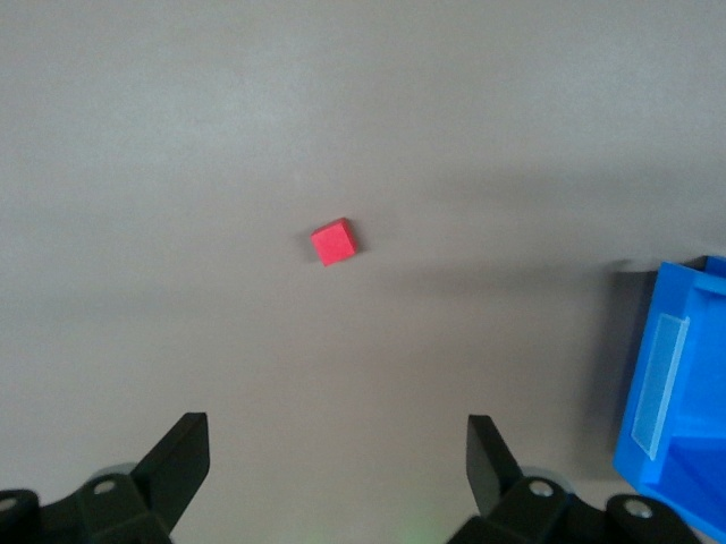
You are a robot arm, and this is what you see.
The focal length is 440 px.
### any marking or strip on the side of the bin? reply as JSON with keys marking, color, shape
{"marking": "textured strip", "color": "light blue", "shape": "long rectangle"}

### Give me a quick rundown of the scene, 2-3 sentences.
A small red cube sits on a plain grey surface near the middle of the view. Part of a blue plastic bin is visible at the right edge, with a light blue strip on its side. Two black gripper fingers reach in from the bottom.

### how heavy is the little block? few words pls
Can't tell weight from a photo.

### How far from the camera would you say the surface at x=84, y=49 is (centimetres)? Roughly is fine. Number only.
43

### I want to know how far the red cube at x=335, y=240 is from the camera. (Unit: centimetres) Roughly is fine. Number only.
43

